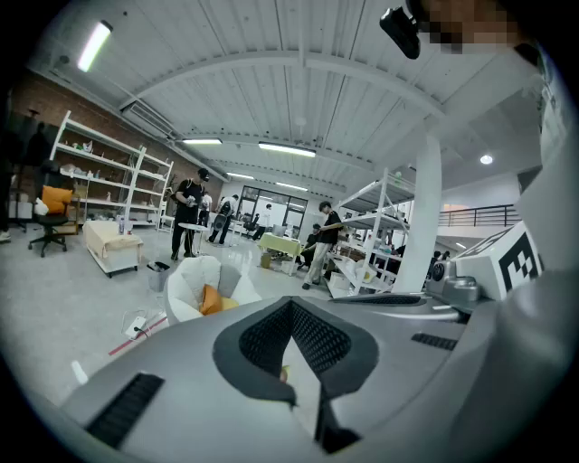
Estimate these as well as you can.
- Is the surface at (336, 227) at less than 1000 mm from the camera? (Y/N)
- N
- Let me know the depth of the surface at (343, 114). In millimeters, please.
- 1621 mm
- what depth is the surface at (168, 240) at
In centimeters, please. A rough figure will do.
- 263 cm
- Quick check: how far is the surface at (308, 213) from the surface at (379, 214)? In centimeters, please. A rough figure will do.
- 379 cm
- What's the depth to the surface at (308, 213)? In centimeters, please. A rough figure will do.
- 508 cm
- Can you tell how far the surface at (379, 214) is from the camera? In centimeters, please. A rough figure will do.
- 134 cm
